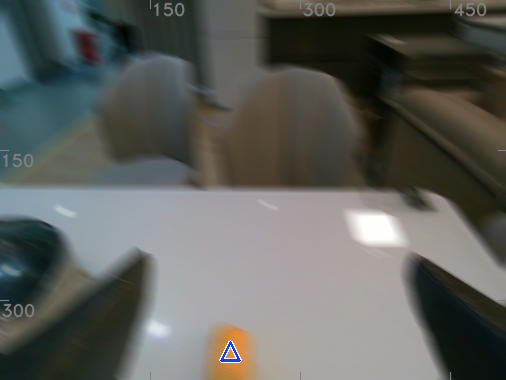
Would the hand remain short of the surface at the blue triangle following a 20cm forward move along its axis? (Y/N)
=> N
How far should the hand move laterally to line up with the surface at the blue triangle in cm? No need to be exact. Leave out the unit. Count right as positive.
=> -4
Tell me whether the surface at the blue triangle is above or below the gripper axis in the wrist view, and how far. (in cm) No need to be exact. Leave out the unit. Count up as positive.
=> -28
